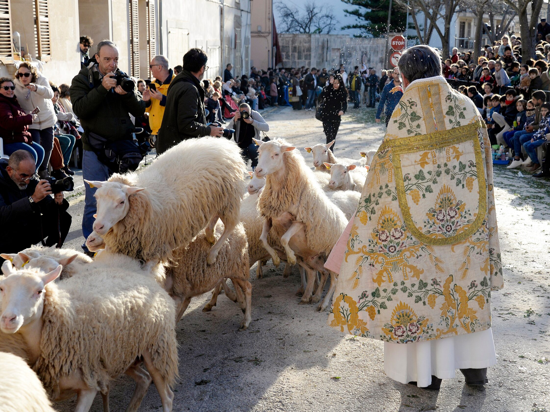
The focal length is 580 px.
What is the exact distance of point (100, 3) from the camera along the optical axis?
14.4 meters

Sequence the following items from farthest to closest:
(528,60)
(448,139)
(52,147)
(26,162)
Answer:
1. (528,60)
2. (52,147)
3. (26,162)
4. (448,139)

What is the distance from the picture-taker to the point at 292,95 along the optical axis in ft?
94.0

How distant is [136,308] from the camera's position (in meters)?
3.27

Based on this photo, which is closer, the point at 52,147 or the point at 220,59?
the point at 52,147

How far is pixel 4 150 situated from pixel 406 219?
628cm

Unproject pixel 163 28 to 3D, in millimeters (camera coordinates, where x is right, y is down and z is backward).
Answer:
(-3649, -5831, -18849)

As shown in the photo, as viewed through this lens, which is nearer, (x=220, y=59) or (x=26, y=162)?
(x=26, y=162)

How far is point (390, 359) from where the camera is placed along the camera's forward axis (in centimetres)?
362

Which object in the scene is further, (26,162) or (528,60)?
(528,60)

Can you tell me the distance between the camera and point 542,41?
72.4ft

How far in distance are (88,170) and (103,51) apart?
3.63 ft

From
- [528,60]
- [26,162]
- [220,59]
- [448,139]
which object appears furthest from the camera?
[220,59]

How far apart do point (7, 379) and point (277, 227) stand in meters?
3.36

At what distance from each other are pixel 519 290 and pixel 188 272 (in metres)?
3.13

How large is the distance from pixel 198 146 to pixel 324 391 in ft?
6.59

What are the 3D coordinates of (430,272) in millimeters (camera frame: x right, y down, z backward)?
(921, 393, -3430)

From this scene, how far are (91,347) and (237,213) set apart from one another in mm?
1742

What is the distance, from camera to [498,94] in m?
15.7

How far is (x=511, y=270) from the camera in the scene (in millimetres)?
5982

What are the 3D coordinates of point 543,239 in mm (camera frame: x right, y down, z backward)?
(3292, 409, -7130)

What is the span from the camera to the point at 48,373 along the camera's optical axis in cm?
300

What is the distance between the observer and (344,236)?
3.68 metres
